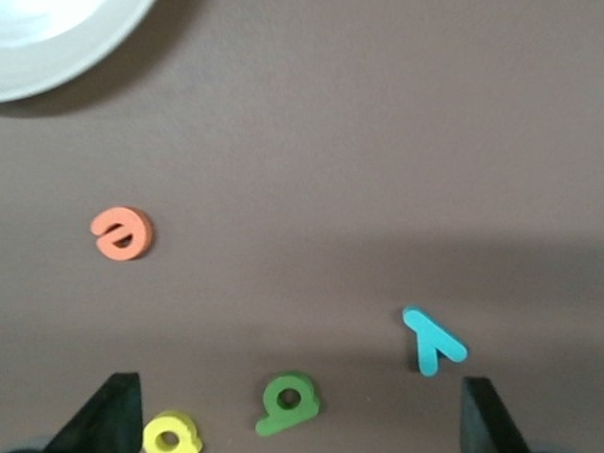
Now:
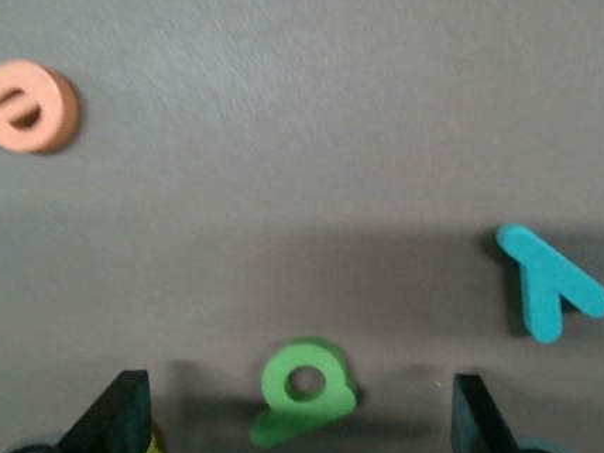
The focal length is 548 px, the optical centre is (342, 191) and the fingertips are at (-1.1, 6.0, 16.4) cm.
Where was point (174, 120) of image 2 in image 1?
[212, 238]
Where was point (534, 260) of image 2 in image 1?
[421, 329]
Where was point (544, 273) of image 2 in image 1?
[427, 336]
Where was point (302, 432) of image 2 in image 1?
[287, 427]
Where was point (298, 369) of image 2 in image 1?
[284, 390]
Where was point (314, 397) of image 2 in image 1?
[294, 406]
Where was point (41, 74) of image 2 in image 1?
[132, 214]
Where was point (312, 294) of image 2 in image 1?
[294, 345]
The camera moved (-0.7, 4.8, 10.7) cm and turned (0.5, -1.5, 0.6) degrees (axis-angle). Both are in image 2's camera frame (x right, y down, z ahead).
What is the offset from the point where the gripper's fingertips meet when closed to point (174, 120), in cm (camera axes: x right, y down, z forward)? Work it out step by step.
Same point in image 1: (212, 238)
Lens distortion: small
Corrected for the turn = (212, 238) rotated by (-0.5, 1.5, -0.6) degrees = (227, 244)
Parallax in y = 244 − 120 = 124 px
Pixels from centre = 244 − 191 = 53 px
Depth = (focal length × move down − pixels from centre × move ahead) / parallax = (548 × 4.8 − 53 × 10.7) / 124 = (2630.4 − 567.1) / 124 = 2063.3 / 124 = 16.6 cm
Right of the camera = (x − centre x) × depth / focal length = (174 − 342) × 16.6 / 548 = -5.1 cm
Down from the camera = (y − centre y) × depth / focal length = (120 − 191) × 16.6 / 548 = -2.2 cm
Offset = (right, down, depth) − fingertips = (-5.1, -2.2, 16.6) − (-1.1, 6.0, 16.4) = (-4.0, -8.2, 0.2) cm
Between the fingers? no
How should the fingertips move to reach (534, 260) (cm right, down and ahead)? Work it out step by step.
Same point in image 1: (421, 329)
Lens distortion: small
Corrected for the turn = (421, 329) rotated by (-0.5, 1.5, -0.6) degrees = (437, 334)
Parallax in x = 437 − 534 = -97 px
Pixels from centre = 437 − 342 = 95 px
Depth = (focal length × move right − pixels from centre × move ahead) / parallax = (548 × (-0.7) − 95 × 10.7) / (-97) = (-383.6 − 1016.5) / (-97) = -1400.1 / (-97) = 14.4 cm
Right of the camera = (x − centre x) × depth / focal length = (534 − 342) × 14.4 / 548 = 5.0 cm
Down from the camera = (y − centre y) × depth / focal length = (260 − 191) × 14.4 / 548 = 1.8 cm
Offset = (right, down, depth) − fingertips = (5.0, 1.8, 14.4) − (-1.1, 6.0, 16.4) = (6.1, -4.2, -2.0) cm
Between the fingers? no
